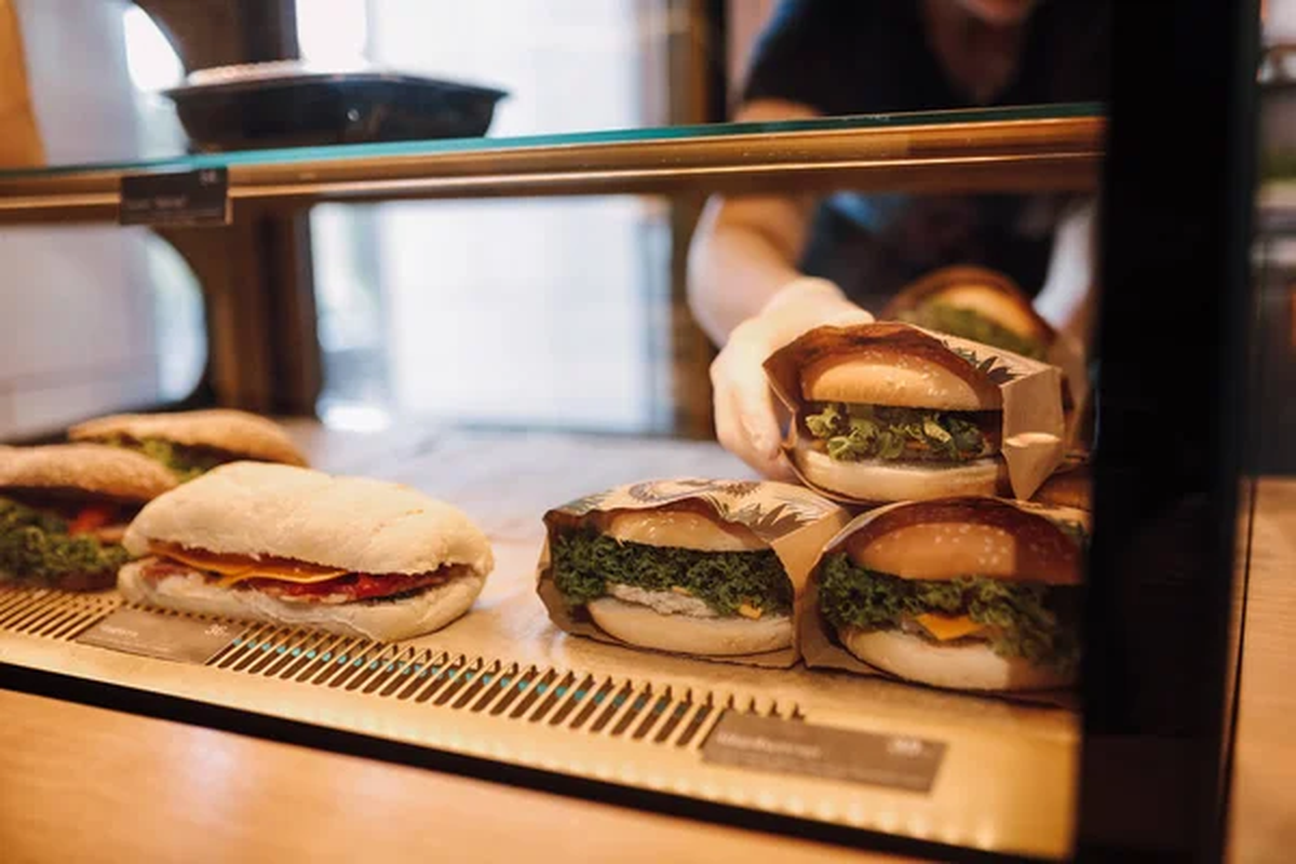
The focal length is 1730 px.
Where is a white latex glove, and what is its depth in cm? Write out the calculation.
Pixel: (748, 368)
Edges: (731, 450), (813, 279)
Size in the image = √((813 − 731)² + (450 − 279)²) = 190 px
Actual size ≈ 9.0 cm
Depth = focal length × actual size ÷ size in the image = 1730 × 9.0 ÷ 190 = 81.9 cm
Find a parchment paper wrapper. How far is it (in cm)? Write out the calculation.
Pixel: (729, 504)
Edges: (541, 556), (849, 517)
Size in the image = √((849 − 541)² + (556 − 517)²) = 310 px
Actual size ≈ 13.8 cm
Depth = focal length × actual size ÷ size in the image = 1730 × 13.8 ÷ 310 = 77.0 cm
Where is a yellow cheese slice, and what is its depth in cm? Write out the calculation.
Pixel: (249, 567)
Edges: (154, 549), (346, 573)
Size in the image = √((346 − 154)² + (573 − 549)²) = 193 px
Actual size ≈ 9.2 cm
Depth = focal length × actual size ÷ size in the image = 1730 × 9.2 ÷ 193 = 82.5 cm
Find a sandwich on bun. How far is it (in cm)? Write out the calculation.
Pixel: (305, 554)
Edges: (128, 541), (491, 567)
Size in the image = √((491 − 128)² + (567 − 541)²) = 364 px
Actual size ≈ 17.3 cm
Depth = focal length × actual size ÷ size in the image = 1730 × 17.3 ÷ 364 = 82.2 cm
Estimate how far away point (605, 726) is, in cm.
69.6
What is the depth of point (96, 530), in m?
0.90
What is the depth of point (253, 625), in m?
0.82
